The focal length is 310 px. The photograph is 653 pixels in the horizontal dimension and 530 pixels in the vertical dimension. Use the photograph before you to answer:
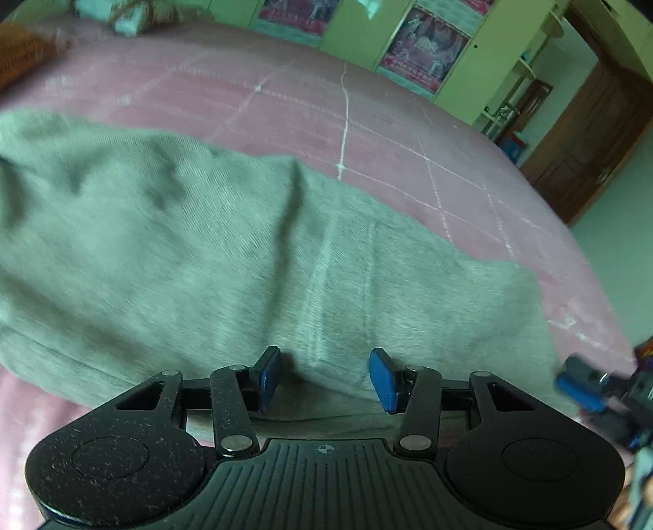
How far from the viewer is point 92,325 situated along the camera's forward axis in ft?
0.386

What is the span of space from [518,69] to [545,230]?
1852mm

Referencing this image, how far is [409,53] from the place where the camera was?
133.7 cm

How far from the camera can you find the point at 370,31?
125.0cm

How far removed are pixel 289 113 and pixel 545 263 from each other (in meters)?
0.486

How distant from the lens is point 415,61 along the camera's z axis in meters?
1.370

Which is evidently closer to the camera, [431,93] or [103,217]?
[103,217]

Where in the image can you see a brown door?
(588, 135)

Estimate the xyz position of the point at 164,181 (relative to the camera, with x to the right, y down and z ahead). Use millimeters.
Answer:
(-119, -74, 193)

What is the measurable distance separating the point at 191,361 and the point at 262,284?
6.6 centimetres

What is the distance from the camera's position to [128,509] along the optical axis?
0.112 feet

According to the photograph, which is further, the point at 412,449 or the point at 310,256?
the point at 310,256

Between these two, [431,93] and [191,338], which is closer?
[191,338]

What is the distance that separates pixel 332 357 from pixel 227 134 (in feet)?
0.864

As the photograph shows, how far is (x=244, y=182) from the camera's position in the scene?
0.224 metres

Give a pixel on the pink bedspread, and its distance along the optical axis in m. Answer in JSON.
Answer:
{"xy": [367, 122], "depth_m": 0.464}

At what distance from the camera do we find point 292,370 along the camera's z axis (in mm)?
150

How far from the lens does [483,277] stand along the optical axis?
24.6 cm

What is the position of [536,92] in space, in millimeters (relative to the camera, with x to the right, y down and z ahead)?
(3918, -3564, 3879)
